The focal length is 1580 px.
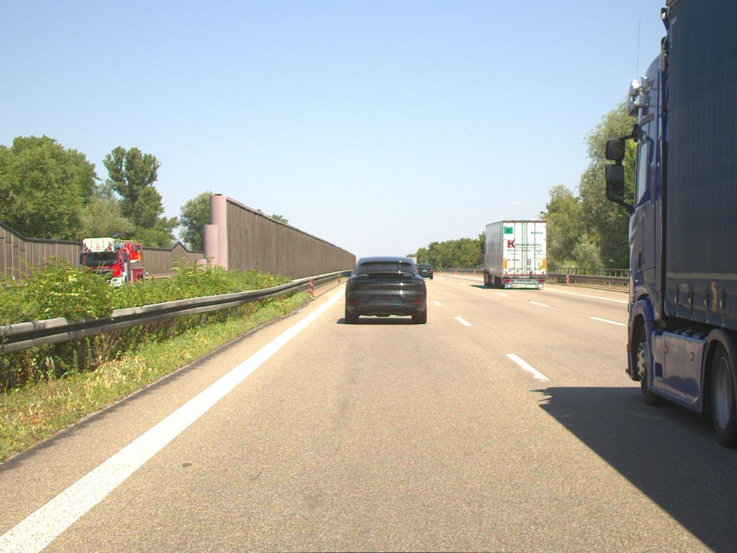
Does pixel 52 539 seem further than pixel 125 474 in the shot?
No

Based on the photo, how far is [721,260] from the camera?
43.0 feet

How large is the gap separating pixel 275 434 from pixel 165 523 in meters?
4.70

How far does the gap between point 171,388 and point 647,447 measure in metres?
7.28

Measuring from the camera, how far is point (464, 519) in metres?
9.36

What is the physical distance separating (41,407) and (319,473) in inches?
206

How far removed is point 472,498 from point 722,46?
5008 millimetres

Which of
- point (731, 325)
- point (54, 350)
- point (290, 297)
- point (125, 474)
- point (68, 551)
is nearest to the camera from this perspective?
point (68, 551)

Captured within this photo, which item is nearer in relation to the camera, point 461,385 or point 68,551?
point 68,551

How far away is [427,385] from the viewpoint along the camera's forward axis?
19.2 m

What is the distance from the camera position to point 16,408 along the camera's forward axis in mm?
15404

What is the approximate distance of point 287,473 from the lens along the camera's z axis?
37.2ft

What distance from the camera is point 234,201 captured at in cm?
4800

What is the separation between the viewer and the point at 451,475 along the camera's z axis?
11439 millimetres

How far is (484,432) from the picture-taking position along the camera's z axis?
46.7ft

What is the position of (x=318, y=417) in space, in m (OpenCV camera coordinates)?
(-0.49, 1.36, 15.33)

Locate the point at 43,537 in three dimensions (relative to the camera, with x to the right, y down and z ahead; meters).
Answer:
(-1.79, 1.42, 8.69)

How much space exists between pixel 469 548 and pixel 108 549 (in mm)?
1914

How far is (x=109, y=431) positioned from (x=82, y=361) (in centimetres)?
725

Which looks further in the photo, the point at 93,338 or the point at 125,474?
the point at 93,338

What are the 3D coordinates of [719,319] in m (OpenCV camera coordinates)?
(2.98, 0.36, 13.38)

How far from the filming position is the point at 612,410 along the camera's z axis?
53.1 ft

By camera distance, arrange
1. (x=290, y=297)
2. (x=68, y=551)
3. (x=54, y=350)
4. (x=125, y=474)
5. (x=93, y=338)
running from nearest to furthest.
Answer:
1. (x=68, y=551)
2. (x=125, y=474)
3. (x=54, y=350)
4. (x=93, y=338)
5. (x=290, y=297)
